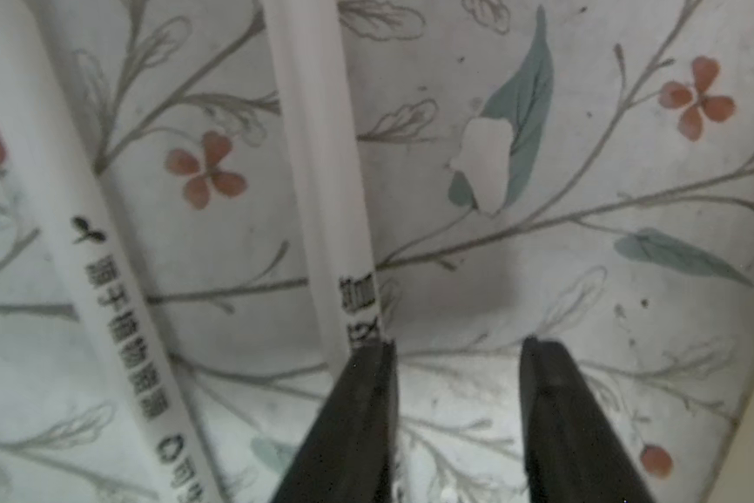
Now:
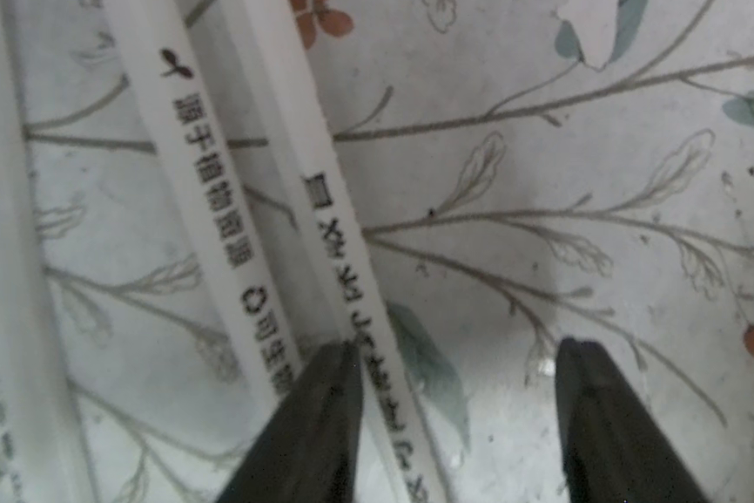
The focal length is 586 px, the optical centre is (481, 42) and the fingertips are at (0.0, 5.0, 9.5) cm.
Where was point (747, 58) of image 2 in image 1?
[637, 199]
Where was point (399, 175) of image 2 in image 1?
[296, 324]
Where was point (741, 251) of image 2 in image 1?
[635, 377]
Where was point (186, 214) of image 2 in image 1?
[105, 371]
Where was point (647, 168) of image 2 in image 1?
[542, 305]
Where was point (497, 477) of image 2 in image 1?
out of view
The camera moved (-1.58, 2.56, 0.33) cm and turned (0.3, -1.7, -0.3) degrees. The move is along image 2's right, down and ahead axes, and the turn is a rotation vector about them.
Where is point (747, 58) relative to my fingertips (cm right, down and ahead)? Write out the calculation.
In image 1: (637, 199)
Lens distortion: small
Corrected for the turn = (637, 199) rotated by (-0.3, 1.7, 0.3) degrees = (655, 204)
Disparity in y = 204 − 58 = 146 px
Pixels from centre = 204 − 42 = 162 px
Depth = (focal length × move down − pixels from centre × move ahead) ÷ disparity = (586 × 2.56 − 162 × 0.33) ÷ 146 = (1500.16 − 53.46) ÷ 146 = 1446.7 ÷ 146 = 9.9 cm
Right of the camera = (x − centre x) × depth ÷ focal length = (747 − 481) × 9.9 ÷ 586 = 4.5 cm
Down from the camera = (y − centre y) × depth ÷ focal length = (58 − 42) × 9.9 ÷ 586 = 0.3 cm
From the fingertips = (right, down, depth) − fingertips = (4.5, 0.3, 9.9) − (0.0, 5.0, 9.5) = (4.5, -4.7, 0.4) cm
Would closing now pinch that exact spot? no
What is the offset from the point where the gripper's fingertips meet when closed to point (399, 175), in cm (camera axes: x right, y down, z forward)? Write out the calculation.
In image 1: (296, 324)
Lens distortion: small
Corrected for the turn = (296, 324) rotated by (-0.3, 1.7, 0.3) degrees = (313, 324)
Disparity in y = 324 − 175 = 149 px
Pixels from centre = 324 − 42 = 282 px
Depth = (focal length × move down − pixels from centre × move ahead) ÷ disparity = (586 × 2.56 − 282 × 0.33) ÷ 149 = (1500.16 − 93.06) ÷ 149 = 1407.1 ÷ 149 = 9.4 cm
Right of the camera = (x − centre x) × depth ÷ focal length = (399 − 481) × 9.4 ÷ 586 = -1.3 cm
Down from the camera = (y − centre y) × depth ÷ focal length = (175 − 42) × 9.4 ÷ 586 = 2.1 cm
From the fingertips = (right, down, depth) − fingertips = (-1.3, 2.1, 9.4) − (0.0, 5.0, 9.5) = (-1.3, -2.9, -0.1) cm
Would closing now pinch that exact spot? no
